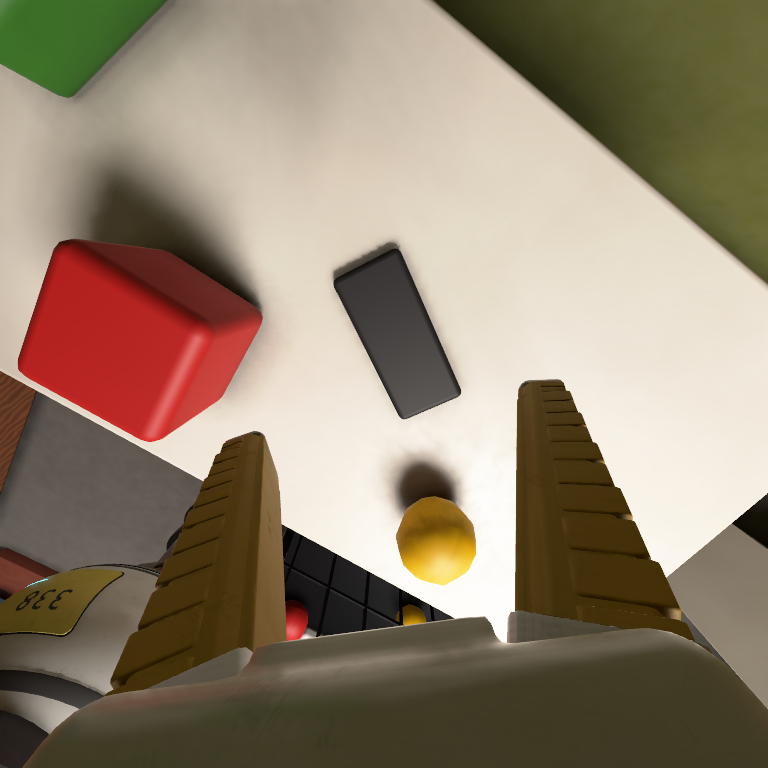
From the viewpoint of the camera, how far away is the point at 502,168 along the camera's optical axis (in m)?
0.33

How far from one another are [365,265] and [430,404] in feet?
0.56

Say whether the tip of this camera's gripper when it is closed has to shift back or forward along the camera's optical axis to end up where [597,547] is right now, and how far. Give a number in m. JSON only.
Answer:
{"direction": "back", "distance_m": 0.104}

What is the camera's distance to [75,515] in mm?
1534

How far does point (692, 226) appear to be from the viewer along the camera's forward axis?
0.34 meters

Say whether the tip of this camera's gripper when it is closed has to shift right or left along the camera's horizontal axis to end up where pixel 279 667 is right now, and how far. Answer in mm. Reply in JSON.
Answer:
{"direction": "left", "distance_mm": 19}

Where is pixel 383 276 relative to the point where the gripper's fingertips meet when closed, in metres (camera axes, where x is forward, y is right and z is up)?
(0.185, -0.005, 0.136)

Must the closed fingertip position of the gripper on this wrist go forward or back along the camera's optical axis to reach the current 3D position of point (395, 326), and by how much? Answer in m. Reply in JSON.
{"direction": "forward", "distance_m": 0.200}

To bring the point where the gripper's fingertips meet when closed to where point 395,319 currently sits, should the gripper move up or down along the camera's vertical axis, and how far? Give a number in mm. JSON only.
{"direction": "up", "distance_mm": 94}

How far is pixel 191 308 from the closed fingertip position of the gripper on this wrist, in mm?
204

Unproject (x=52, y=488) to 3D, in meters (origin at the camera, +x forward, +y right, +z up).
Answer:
(1.495, -1.471, -0.464)

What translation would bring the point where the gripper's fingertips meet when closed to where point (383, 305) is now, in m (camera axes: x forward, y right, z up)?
(0.194, -0.005, 0.108)

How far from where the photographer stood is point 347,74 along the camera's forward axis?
0.31 meters

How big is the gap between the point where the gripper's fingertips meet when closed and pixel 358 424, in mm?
256

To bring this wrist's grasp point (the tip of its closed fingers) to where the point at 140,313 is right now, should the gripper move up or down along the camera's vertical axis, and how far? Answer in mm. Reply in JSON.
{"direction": "up", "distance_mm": 77}

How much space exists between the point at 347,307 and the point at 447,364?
12.7 cm

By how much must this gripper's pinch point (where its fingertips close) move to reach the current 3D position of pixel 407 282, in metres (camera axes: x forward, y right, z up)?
(0.186, 0.020, 0.130)

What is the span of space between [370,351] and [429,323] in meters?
0.07

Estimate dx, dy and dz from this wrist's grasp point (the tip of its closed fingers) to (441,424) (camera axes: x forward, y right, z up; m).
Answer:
(0.248, 0.067, -0.026)

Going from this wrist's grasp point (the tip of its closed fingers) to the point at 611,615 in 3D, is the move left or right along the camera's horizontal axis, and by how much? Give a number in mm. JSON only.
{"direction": "right", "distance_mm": 30}
